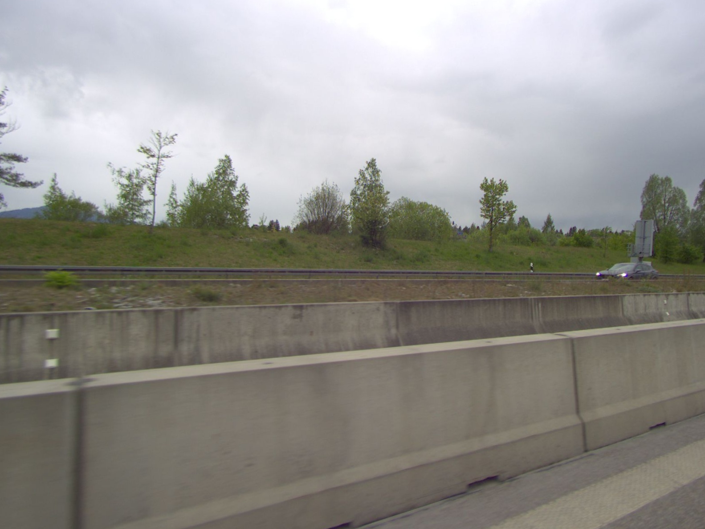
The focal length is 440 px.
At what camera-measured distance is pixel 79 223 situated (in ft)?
81.8

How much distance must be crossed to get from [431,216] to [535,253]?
12.5 meters

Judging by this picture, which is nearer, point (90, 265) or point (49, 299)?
point (49, 299)

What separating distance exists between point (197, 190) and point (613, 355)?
1223 inches

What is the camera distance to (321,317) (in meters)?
6.65

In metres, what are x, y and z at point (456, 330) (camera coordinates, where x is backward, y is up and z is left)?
(-8.01, -1.16, -1.91)

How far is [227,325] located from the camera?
5940 millimetres

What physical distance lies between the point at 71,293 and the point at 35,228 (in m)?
21.0

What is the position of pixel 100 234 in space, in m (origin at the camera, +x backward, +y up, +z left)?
(-23.91, 1.57, 13.62)

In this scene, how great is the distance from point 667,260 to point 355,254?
55.1 meters

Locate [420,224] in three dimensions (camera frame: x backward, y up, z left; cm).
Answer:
(-4314, 377, -666)

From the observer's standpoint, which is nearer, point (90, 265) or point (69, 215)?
point (90, 265)

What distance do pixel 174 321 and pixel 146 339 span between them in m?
0.37

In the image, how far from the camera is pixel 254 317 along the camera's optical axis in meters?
6.15

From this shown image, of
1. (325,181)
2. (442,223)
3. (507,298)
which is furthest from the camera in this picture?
(442,223)

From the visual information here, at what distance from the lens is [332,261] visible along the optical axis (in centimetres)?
2870

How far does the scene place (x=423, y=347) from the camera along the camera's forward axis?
7.43 meters

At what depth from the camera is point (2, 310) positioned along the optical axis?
16.6 feet

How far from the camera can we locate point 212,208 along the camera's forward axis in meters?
31.8

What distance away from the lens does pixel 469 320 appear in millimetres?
8197

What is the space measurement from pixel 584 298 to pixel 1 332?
419 inches

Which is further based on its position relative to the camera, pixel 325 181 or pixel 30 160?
pixel 325 181

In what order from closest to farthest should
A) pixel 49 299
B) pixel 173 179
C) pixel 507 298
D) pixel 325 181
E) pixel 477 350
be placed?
pixel 49 299, pixel 477 350, pixel 507 298, pixel 173 179, pixel 325 181
